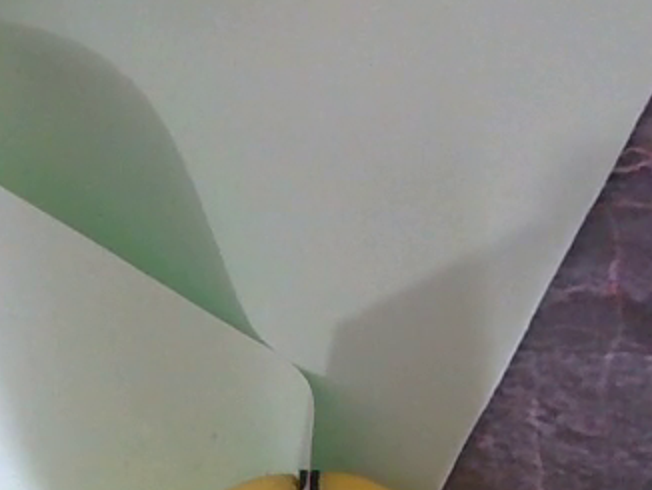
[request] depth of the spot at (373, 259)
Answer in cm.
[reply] 9.4 cm
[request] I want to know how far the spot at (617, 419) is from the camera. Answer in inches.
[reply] 3.3 in
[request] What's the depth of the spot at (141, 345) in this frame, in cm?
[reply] 10.7 cm
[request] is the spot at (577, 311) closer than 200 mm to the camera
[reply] yes
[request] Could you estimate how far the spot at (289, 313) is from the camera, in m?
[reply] 0.098 m
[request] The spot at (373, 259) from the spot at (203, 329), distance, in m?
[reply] 0.026 m
